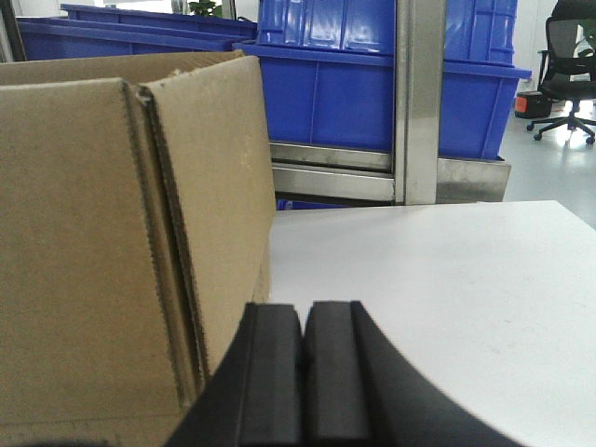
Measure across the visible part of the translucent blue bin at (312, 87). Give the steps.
True size ≈ 14.1 cm
Opposite edges: (308, 142), (316, 51)
Size in the image = √((316 − 308)² + (142 − 51)²) = 91 px
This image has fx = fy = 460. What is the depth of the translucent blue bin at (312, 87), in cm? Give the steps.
Depth = focal length × true size ÷ size in the image = 460 × 14.1 ÷ 91 = 71.3 cm
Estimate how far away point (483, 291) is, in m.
0.495
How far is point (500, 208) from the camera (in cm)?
70.4
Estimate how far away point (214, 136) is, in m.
0.250
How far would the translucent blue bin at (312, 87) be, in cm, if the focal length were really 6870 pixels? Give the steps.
Depth = focal length × true size ÷ size in the image = 6870 × 14.1 ÷ 91 = 1064.5 cm
